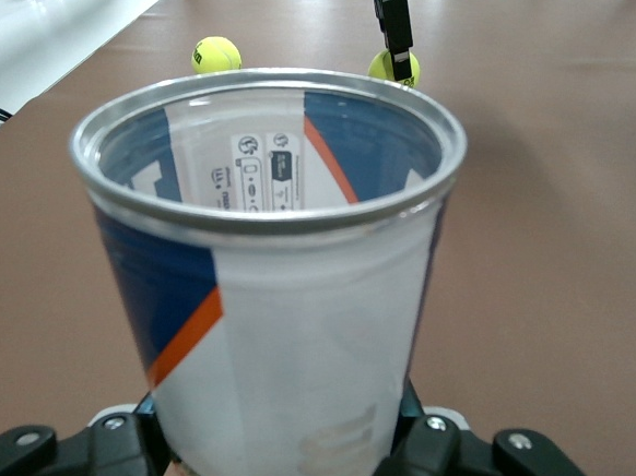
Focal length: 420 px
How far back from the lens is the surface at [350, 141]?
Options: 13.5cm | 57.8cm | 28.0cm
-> 13.5cm
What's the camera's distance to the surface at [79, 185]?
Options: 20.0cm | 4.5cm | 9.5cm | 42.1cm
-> 42.1cm
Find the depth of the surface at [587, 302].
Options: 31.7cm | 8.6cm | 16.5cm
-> 31.7cm
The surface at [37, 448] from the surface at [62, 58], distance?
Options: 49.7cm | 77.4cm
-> 77.4cm
